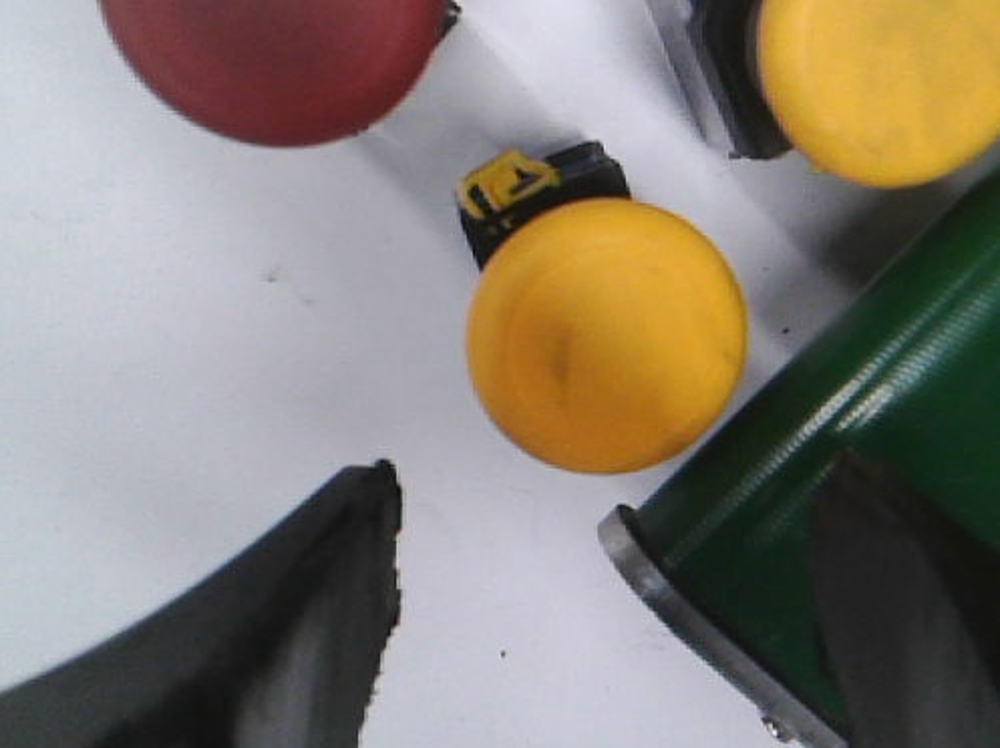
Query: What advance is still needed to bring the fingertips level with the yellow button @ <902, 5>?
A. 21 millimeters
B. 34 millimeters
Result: B.
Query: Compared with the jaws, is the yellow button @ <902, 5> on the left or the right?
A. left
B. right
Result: B.
